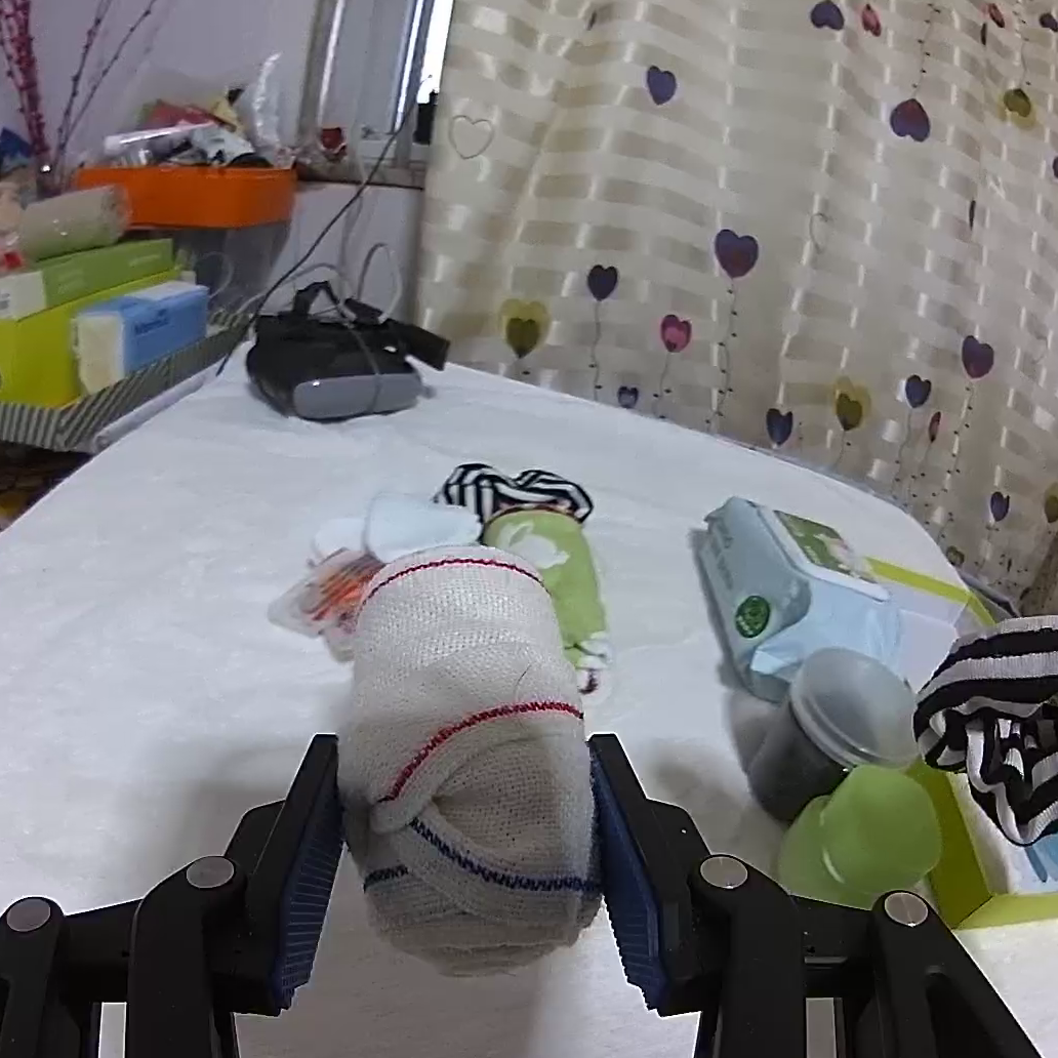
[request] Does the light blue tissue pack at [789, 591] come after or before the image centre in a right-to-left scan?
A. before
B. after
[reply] A. before
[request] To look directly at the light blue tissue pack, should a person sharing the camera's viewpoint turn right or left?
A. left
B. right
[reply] B. right
